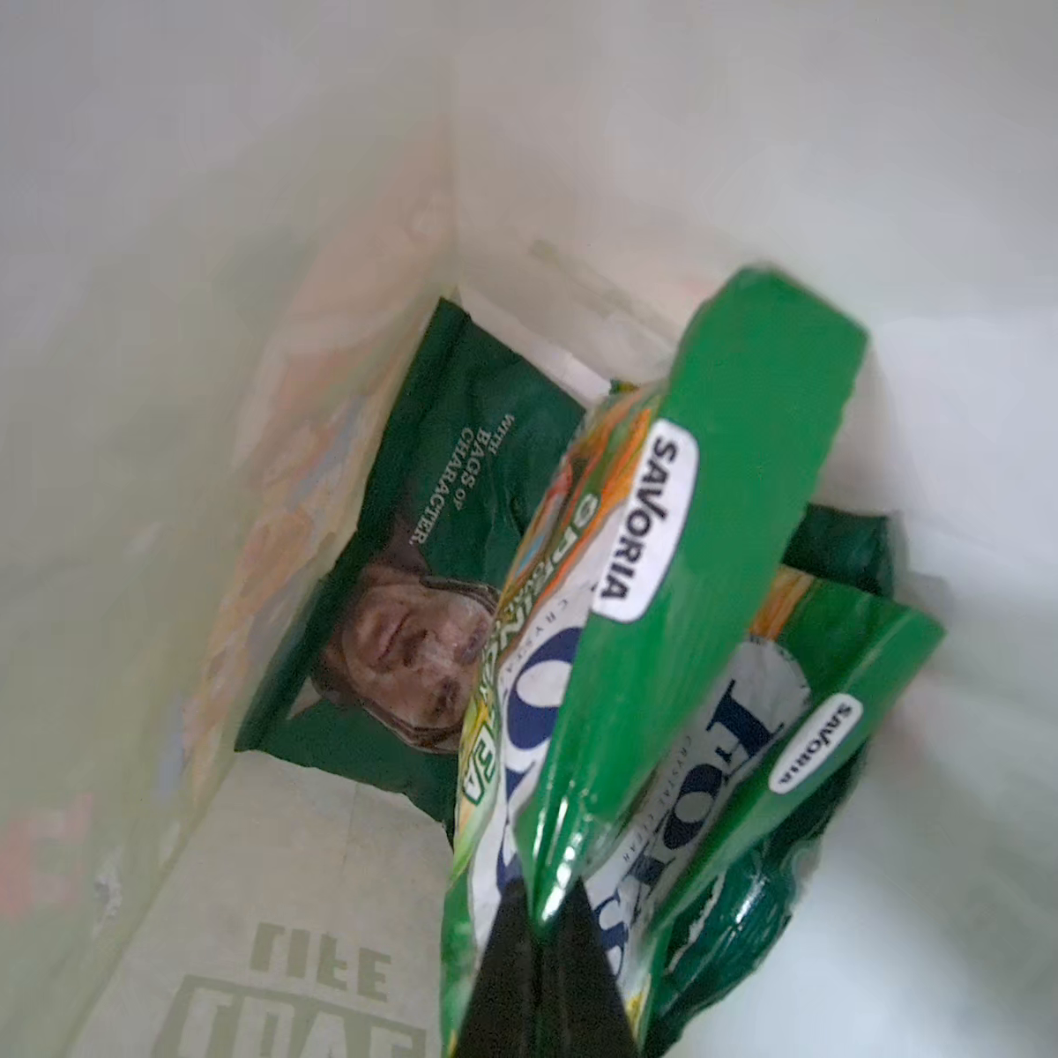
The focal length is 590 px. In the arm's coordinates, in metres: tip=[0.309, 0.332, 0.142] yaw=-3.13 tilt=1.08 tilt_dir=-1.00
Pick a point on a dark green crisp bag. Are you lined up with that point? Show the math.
Dark green crisp bag: at (451, 458)
Going straight down, the gripper lands at: (637, 885)
Gap right in the image: about -0.089 m
Gap up in the image: about 0.126 m
Image right, in the arm's axes = (cos(yaw), sin(yaw)) = (cos(-3.13), sin(-3.13)) = (-1.000, -0.012)
Image up, in the arm's axes = (-sin(yaw), cos(yaw)) = (0.012, -1.000)
Move = gap right * image right + gap up * image up = -0.089 * (-1.000, -0.012) + 0.126 * (0.012, -1.000) = (0.091, -0.125) m
Target = tip + move = (0.309, 0.332) + (0.091, -0.125) = (0.400, 0.207) m
Distance to move = sqrt(0.091^2 + (-0.125)^2) = 0.155 m
Lined up (within 0.02 m)? 0.155 >= 0.02, so no
